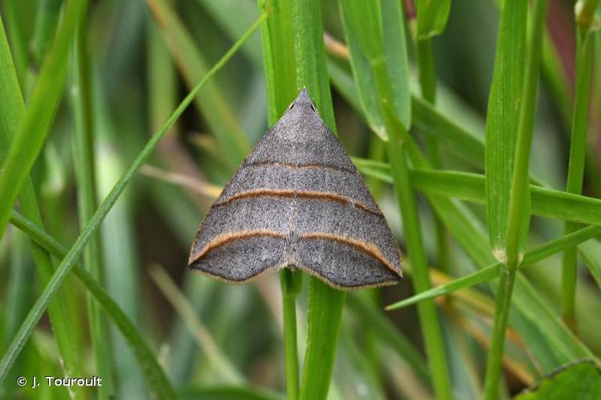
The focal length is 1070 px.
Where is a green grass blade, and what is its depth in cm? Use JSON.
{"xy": [89, 201], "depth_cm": 9.1}
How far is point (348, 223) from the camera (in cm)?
7.9
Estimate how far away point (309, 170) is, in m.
0.079
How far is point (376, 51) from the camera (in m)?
0.082
